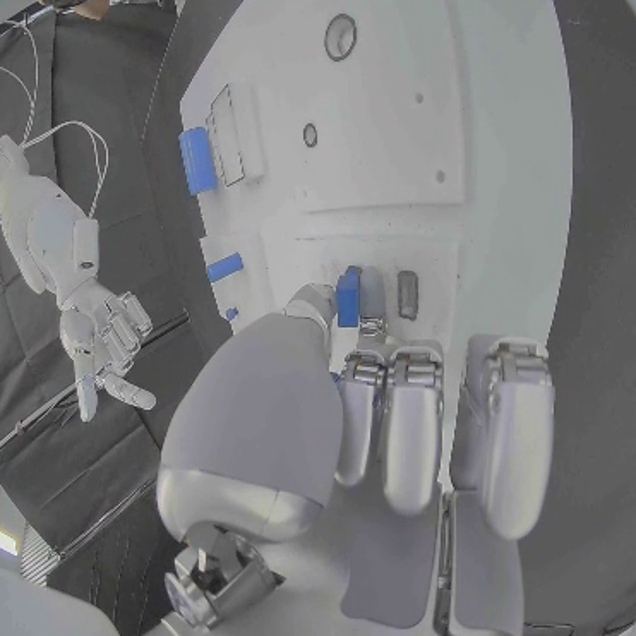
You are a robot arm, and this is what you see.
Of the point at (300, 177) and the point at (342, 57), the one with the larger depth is the point at (300, 177).
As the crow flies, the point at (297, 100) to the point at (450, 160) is 100 mm.
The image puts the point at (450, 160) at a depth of 82 mm.
